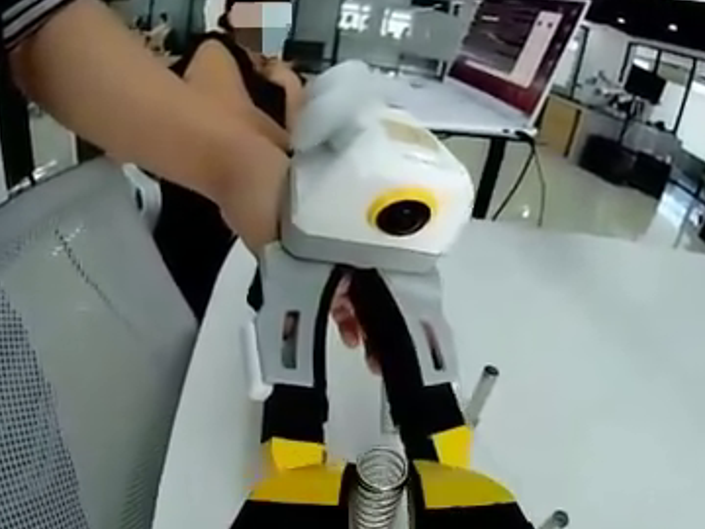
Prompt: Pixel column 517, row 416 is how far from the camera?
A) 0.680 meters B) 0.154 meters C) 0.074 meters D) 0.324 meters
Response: D

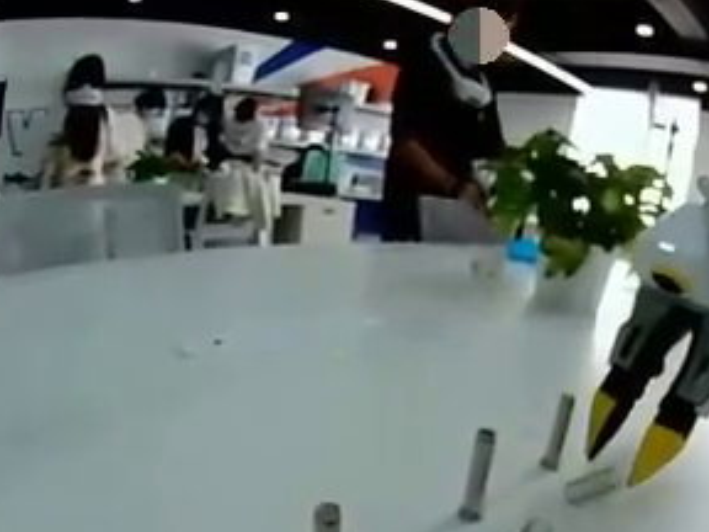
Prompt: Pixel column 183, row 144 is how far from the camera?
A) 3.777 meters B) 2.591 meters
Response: A

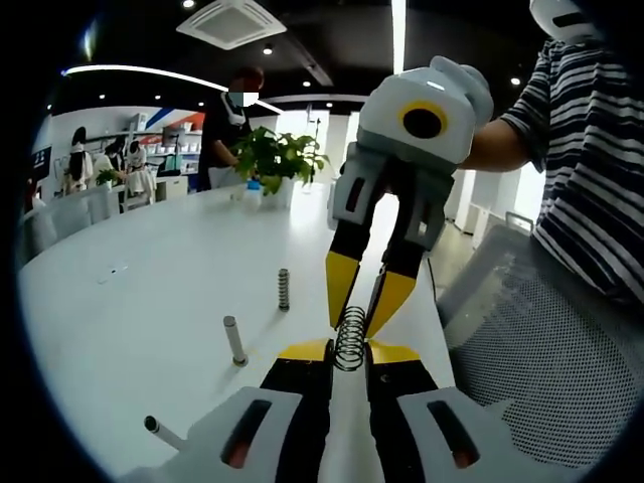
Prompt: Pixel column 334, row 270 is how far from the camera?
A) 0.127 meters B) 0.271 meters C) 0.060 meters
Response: A

